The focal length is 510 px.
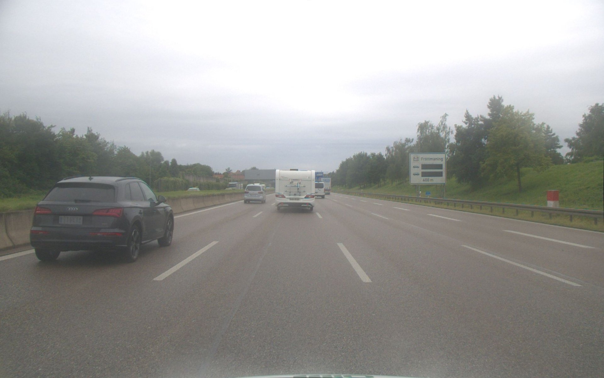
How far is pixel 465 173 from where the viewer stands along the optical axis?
72272mm

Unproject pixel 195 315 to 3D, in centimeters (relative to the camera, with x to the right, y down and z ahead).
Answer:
(-133, 147, 604)

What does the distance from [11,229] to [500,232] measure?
52.3 ft

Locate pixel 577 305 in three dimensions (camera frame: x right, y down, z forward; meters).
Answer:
(3.66, 1.54, 6.87)

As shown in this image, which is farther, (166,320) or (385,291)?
(385,291)

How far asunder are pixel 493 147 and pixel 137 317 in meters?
55.2

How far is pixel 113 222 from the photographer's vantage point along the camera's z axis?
8.87 metres

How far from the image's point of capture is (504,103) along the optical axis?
211 feet

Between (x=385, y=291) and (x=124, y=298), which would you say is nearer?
(x=124, y=298)

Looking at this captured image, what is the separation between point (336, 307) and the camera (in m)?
6.55

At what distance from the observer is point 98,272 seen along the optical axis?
8.28m

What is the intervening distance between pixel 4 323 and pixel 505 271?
8237 mm

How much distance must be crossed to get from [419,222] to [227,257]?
14.3m

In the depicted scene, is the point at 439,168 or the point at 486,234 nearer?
the point at 486,234

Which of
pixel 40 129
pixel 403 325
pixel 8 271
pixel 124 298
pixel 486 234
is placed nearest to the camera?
pixel 403 325

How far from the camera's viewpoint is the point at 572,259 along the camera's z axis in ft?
38.1

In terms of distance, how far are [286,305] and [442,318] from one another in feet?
6.50

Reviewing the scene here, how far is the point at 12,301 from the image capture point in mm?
6724

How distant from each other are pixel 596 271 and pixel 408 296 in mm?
4981

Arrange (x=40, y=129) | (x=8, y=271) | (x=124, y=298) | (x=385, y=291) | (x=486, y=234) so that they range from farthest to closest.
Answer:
(x=40, y=129) → (x=486, y=234) → (x=8, y=271) → (x=385, y=291) → (x=124, y=298)

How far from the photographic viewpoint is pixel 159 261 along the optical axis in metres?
10.3

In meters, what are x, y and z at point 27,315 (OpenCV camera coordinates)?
(-3.28, 1.45, 5.97)

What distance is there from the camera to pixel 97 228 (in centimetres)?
812
